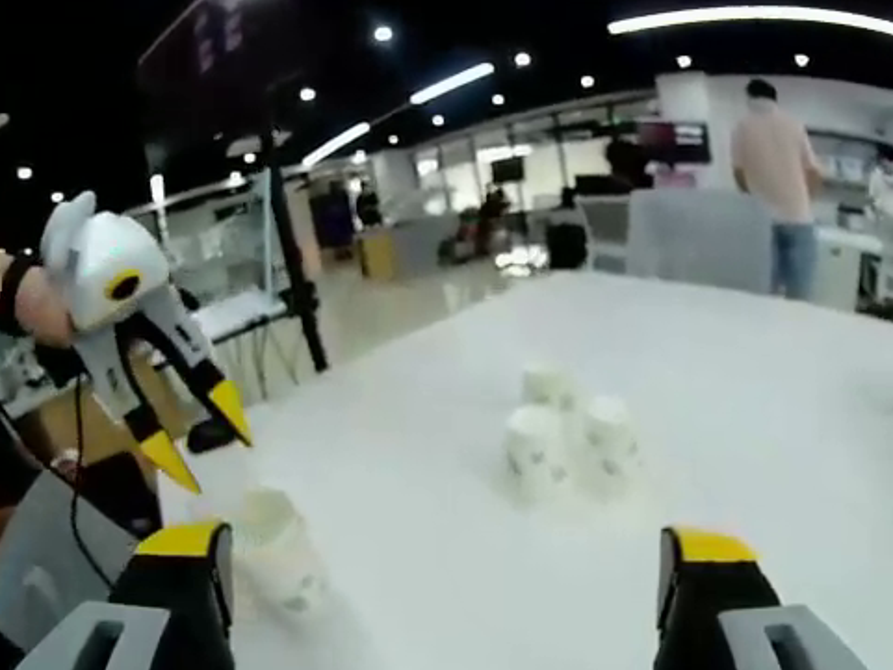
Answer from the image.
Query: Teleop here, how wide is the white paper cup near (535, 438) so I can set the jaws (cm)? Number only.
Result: 5.4
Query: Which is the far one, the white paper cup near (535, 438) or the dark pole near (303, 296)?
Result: dark pole
